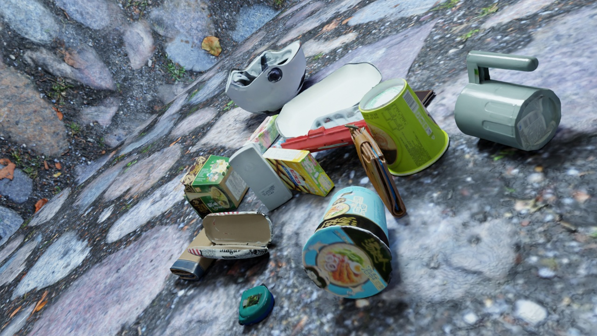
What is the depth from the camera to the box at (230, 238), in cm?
74.8
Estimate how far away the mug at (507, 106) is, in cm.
56.2
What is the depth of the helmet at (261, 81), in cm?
124.9
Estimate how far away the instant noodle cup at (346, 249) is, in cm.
55.5
